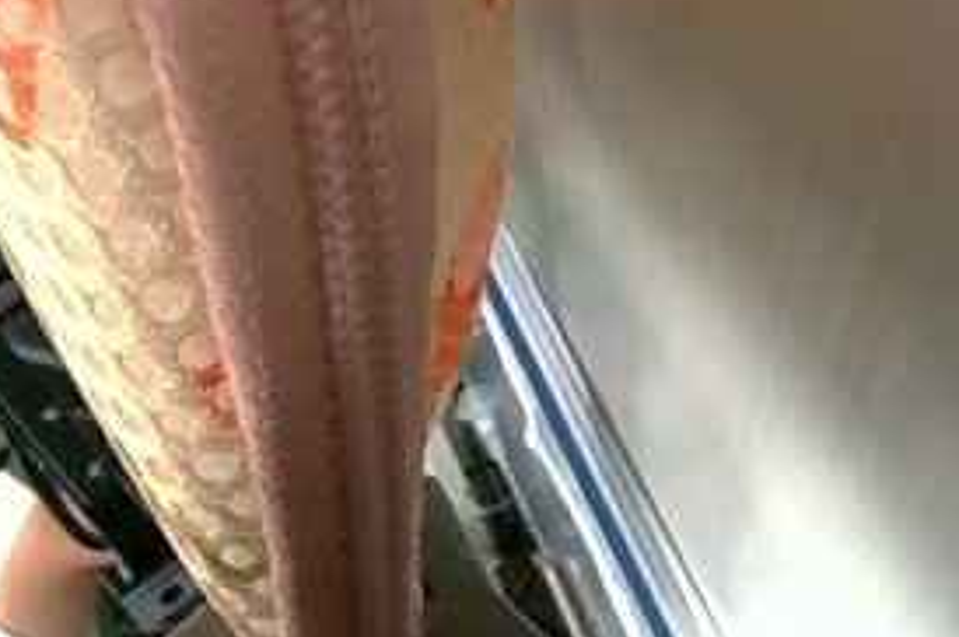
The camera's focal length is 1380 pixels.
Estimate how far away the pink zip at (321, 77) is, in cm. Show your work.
Actual size ≈ 1.4 cm
Edge pixels: (166, 112), (429, 54)
Size in pixels = √((429 - 166)² + (112 - 54)²) = 269 px
Distance = focal length × actual size / size in pixels = 1380 × 1.4 / 269 = 7.2 cm
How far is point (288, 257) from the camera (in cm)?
7.5
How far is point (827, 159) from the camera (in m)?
0.113
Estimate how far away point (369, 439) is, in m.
0.082
